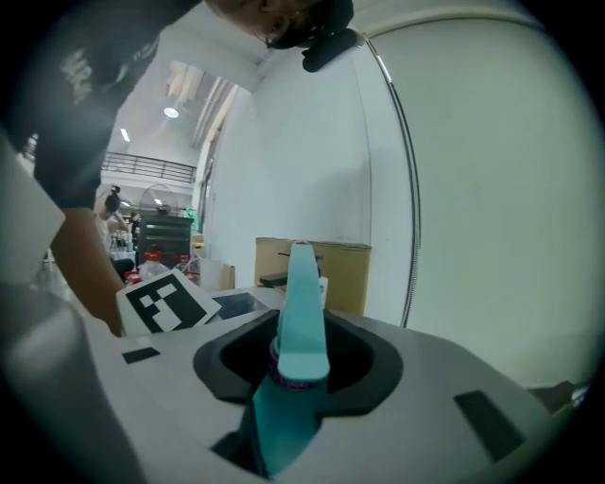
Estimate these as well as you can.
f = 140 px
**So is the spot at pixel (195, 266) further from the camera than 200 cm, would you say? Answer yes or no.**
No

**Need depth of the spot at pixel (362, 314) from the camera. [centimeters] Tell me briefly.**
34.1 cm from the camera.

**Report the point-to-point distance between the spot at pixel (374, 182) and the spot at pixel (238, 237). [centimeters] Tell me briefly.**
Best guess: 94.0 cm.

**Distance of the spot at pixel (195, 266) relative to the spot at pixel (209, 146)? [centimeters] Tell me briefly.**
Close to 541.3 cm.

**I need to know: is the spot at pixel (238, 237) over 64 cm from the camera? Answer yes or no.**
Yes

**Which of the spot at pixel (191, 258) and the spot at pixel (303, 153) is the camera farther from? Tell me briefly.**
The spot at pixel (191, 258), I'd say.

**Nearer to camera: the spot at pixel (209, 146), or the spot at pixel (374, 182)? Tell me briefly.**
the spot at pixel (374, 182)

